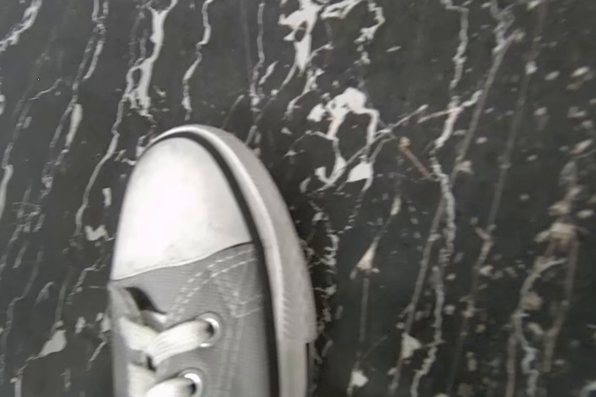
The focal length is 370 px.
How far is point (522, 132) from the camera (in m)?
0.13
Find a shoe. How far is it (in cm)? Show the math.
Location: (211, 293)
Opposite edges: (112, 348), (315, 337)
Span in the image = sqrt((315 - 112)**2 + (348 - 337)**2) = 203 px
Physical span ~ 7.2 cm
Depth = focal length * physical span / span in the image = 370 * 7.2 / 203 = 13.1 cm
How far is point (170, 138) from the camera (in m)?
0.15
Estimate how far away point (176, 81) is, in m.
0.21
